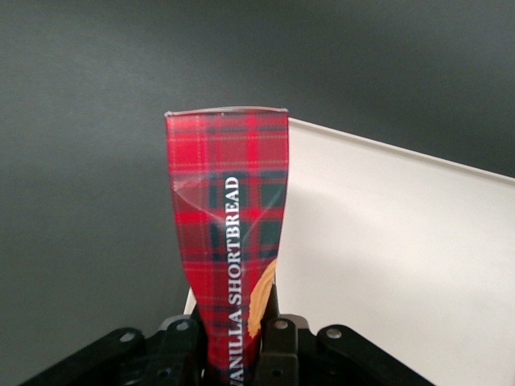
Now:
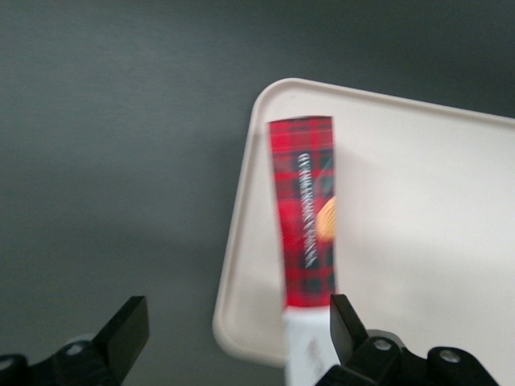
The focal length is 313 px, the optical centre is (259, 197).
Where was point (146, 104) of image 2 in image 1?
[122, 122]
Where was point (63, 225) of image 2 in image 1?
[25, 238]
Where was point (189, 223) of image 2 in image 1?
[157, 240]
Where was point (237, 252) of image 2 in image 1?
hidden
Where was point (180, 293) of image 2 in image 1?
[144, 309]
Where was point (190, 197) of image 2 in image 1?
[160, 214]
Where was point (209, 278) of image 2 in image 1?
[174, 294]
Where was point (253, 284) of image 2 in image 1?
hidden
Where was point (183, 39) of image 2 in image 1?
[162, 64]
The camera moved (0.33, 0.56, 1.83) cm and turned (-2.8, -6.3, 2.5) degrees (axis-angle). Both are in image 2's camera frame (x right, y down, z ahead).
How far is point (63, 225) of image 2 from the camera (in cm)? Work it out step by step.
Same point in image 1: (25, 238)
Lens distortion: small
With the camera's turn undone = (25, 238) rotated by (2.8, 6.3, -2.5) degrees = (77, 229)
Parallax in x = 77 - 63 = 14 px
Pixels from centre = 77 - 259 = -182 px
Depth = (focal length × move right - pixels from centre × move ahead) / parallax = (313 × 0.33 - (-182) × 1.83) / 14 = (103.29 - (-333.06)) / 14 = 436.35 / 14 = 31.2 cm
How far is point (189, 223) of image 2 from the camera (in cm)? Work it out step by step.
Same point in image 1: (157, 240)
Lens distortion: small
With the camera's turn undone = (157, 240) rotated by (2.8, 6.3, -2.5) degrees = (196, 227)
Parallax in x = 196 - 189 = 7 px, too small to triangulate
Estimated depth ≈ 29.9 cm
